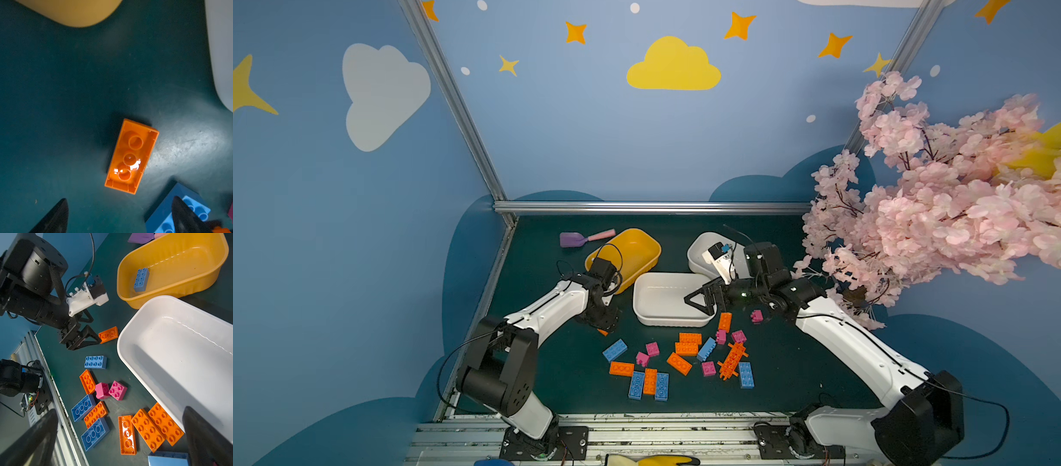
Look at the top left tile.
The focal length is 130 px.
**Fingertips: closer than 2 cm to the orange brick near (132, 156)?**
no

